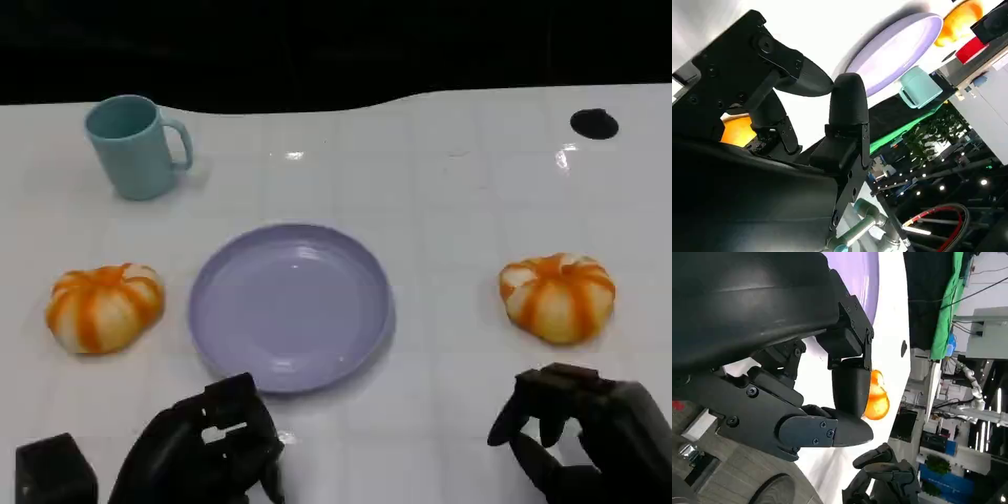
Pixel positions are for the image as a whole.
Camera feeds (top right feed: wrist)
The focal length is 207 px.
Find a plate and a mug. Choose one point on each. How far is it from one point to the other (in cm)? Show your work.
Plate: pixel (897, 50), depth ≈ 35.0 cm
Mug: pixel (915, 89), depth ≈ 52.7 cm
Gap across the image ≈ 10.2 cm
Depth gap = 52.7 − 35.0 = 17.7 cm
Distance = √(gap across the image² + depth gap²) = √(10.2² + 17.7²) = 20.4 cm
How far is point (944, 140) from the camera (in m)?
4.12
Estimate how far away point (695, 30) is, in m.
0.14
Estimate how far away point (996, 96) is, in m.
2.01
